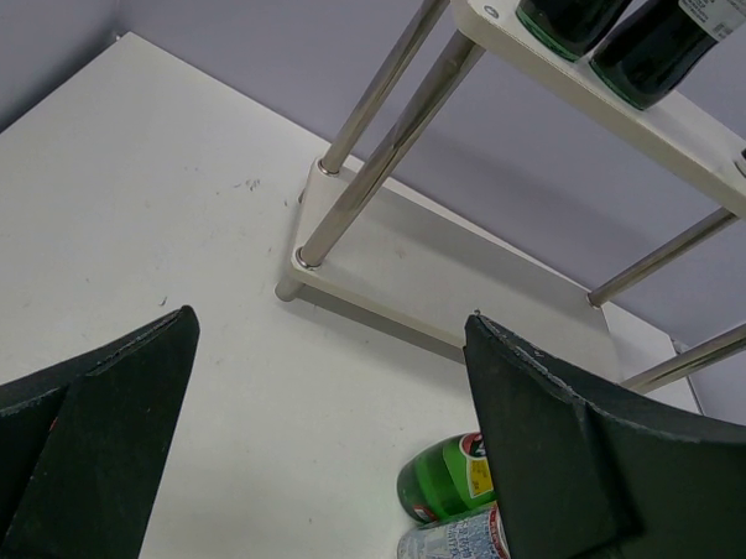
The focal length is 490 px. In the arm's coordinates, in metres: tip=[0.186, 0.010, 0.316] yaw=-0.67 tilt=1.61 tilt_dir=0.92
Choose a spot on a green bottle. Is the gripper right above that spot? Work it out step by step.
Green bottle: at (444, 484)
Going straight down, the gripper lands at: (136, 533)
Gap right in the image ~ 0.234 m
Gap up in the image ~ 0.054 m
Image right, in the arm's axes = (cos(yaw), sin(yaw)) = (cos(-0.67), sin(-0.67)) = (0.784, -0.621)
Image up, in the arm's axes = (-sin(yaw), cos(yaw)) = (0.621, 0.784)
Move = gap right * image right + gap up * image up = 0.234 * (0.784, -0.621) + 0.054 * (0.621, 0.784) = (0.217, -0.103) m
New position = tip + move = (0.186, 0.010) + (0.217, -0.103) = (0.403, -0.093) m
Length of the move = sqrt(0.217**2 + (-0.103)**2) = 0.240 m
Lined up (within 0.02 m)? 0.240 >= 0.02, so no
